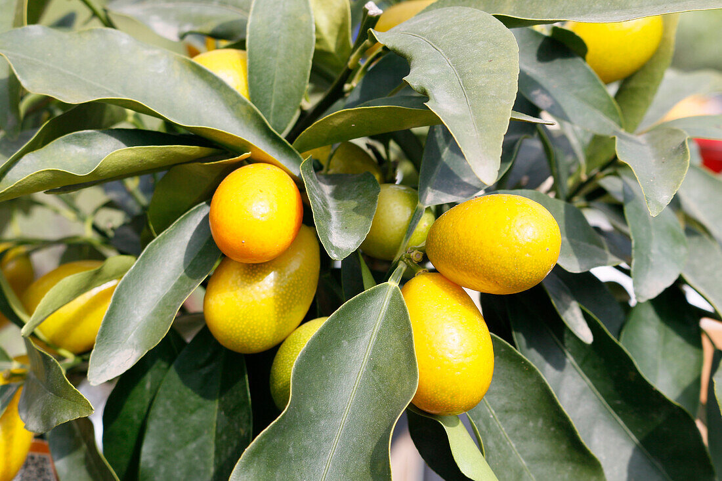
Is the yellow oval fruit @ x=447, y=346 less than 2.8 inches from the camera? no
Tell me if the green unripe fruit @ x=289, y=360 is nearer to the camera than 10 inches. yes
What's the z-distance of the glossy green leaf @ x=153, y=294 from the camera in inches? 6.6 inches
